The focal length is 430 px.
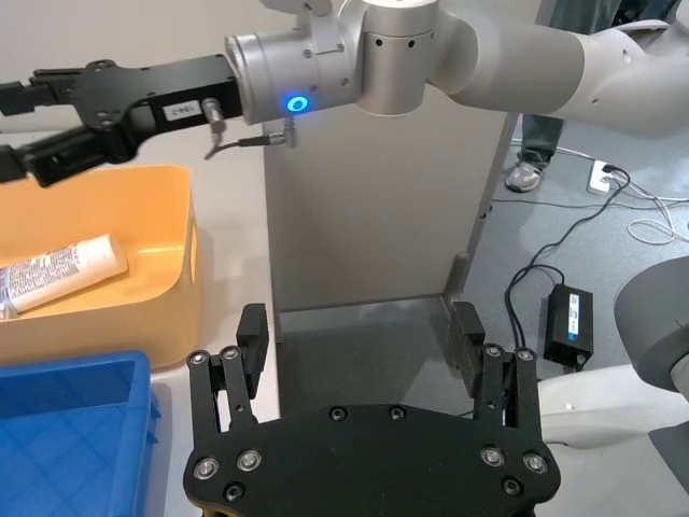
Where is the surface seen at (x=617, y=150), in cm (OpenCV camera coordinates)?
(138.9, -55.6, 212.8)

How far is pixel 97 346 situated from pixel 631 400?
76.6 centimetres

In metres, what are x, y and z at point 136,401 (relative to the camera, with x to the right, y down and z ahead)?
(-0.160, 0.109, 0.324)

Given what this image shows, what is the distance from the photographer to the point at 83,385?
0.352 meters

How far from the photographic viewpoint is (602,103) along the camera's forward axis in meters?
0.362

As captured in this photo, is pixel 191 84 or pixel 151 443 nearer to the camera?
pixel 191 84

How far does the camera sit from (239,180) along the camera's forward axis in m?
0.639

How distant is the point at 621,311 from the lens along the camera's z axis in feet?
1.522

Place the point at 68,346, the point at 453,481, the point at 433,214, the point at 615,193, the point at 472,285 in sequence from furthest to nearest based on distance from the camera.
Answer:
1. the point at 615,193
2. the point at 472,285
3. the point at 433,214
4. the point at 68,346
5. the point at 453,481

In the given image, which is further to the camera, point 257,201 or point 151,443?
point 257,201

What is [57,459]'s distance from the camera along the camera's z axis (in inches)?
13.68

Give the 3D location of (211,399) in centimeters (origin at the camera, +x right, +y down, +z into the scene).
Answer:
(-4.4, 4.6, 14.1)

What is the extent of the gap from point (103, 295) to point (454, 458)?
0.451 m

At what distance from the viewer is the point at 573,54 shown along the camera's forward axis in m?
0.335

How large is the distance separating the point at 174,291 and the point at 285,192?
61.2 cm

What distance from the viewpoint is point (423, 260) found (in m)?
1.213

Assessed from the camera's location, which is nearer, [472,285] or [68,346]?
[68,346]

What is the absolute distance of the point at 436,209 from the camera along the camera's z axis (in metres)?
1.076

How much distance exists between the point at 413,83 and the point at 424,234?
2.795 feet

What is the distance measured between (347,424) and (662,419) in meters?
0.718

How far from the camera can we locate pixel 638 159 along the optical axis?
207.6cm

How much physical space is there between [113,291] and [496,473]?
0.457 metres

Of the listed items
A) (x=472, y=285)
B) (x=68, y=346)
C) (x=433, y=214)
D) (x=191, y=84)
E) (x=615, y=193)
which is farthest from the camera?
(x=615, y=193)
